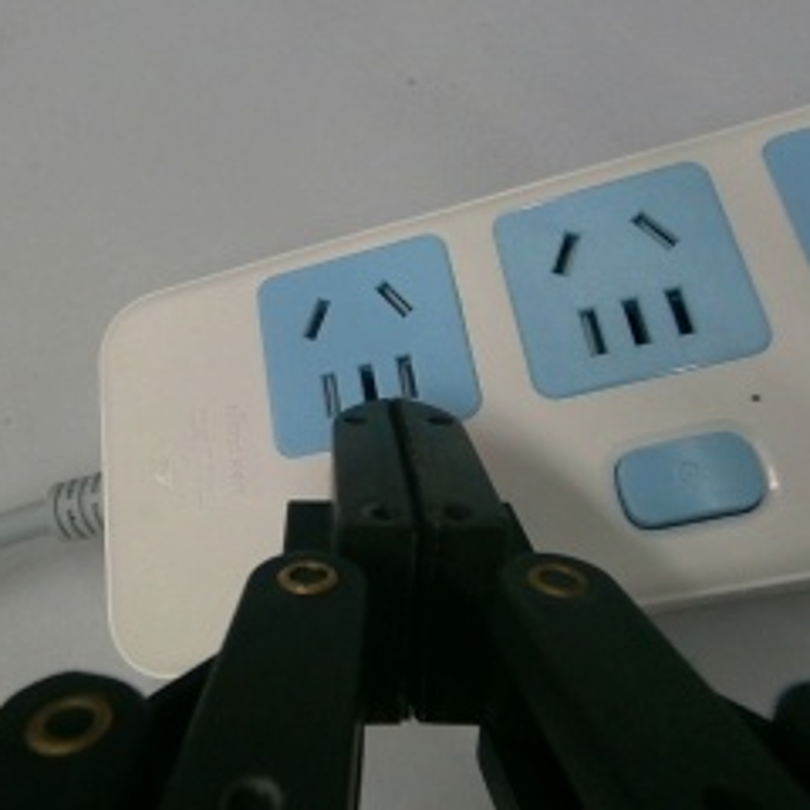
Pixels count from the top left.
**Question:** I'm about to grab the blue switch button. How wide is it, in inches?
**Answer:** 0.4 inches.

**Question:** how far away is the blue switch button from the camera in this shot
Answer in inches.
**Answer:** 4.0 inches.

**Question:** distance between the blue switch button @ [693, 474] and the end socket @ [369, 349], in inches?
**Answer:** 2.0 inches.

